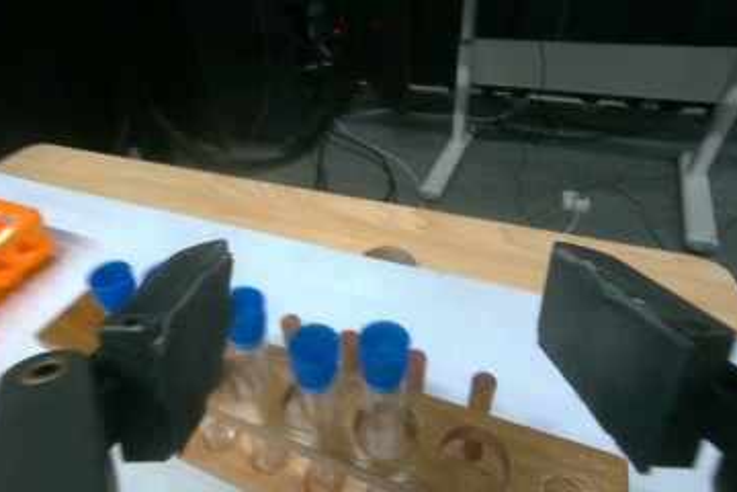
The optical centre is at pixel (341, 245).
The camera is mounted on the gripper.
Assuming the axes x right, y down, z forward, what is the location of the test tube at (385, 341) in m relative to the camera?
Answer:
(0.014, 0.030, 0.138)
